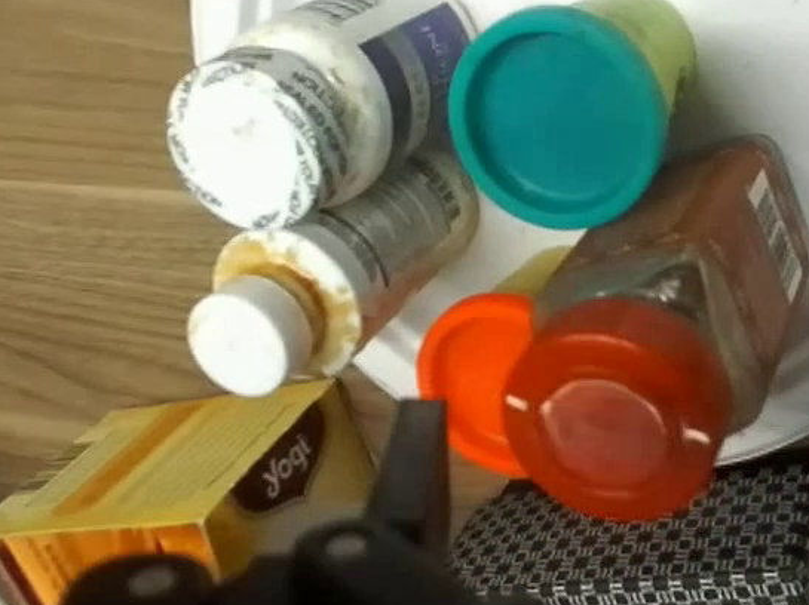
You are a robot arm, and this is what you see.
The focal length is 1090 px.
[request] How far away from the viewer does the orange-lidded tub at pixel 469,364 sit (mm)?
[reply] About 282 mm.
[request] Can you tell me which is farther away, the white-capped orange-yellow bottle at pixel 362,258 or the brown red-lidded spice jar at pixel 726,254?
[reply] It's the white-capped orange-yellow bottle.
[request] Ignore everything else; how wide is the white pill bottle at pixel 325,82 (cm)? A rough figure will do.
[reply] 4 cm or so.
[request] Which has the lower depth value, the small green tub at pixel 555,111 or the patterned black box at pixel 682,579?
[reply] The small green tub is closer to the camera.
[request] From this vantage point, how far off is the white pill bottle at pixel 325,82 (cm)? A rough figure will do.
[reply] 24 cm, roughly.
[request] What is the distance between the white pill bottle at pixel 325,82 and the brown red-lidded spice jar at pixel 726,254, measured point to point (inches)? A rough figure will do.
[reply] 4 in or so.
